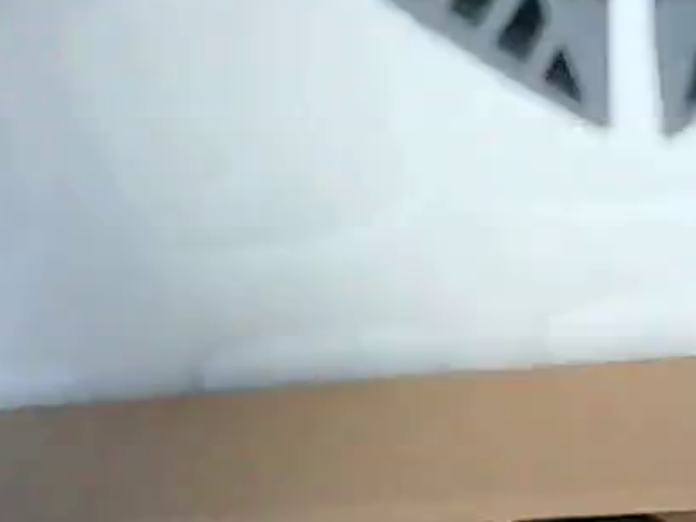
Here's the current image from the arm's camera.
The spot at pixel (278, 123) is how far from the camera? Answer in a sentence. -> It's 19.1cm away.
Depth reading at the spot at pixel (255, 376)? Tell me briefly. -> Depth: 21.7cm.
So how far away from us is the spot at pixel (241, 197) in this picture? Tell me briefly. -> Estimated at 20.0cm.
What is the distance between the camera and the spot at pixel (669, 261)? Tell me briefly. -> About 18.6cm.
Where along the depth axis is the spot at pixel (635, 255), counting from the camera? Answer in a sentence. -> I'd estimate 18.7cm.
Camera distance of the spot at pixel (292, 135)? Tell me briefly. -> Around 19.2cm.
How far does the spot at pixel (434, 330) lie from the point of view of this shot? Tell me briefly. -> 20.2cm, roughly.
